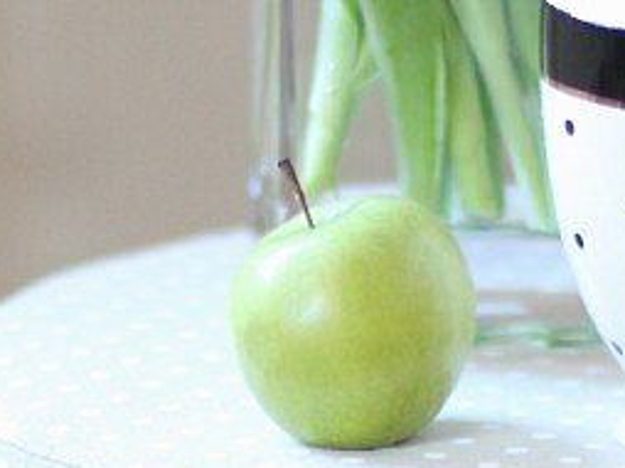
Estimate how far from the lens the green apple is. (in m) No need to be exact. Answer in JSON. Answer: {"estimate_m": 1.2}
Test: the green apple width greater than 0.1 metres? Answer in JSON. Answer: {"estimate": false}
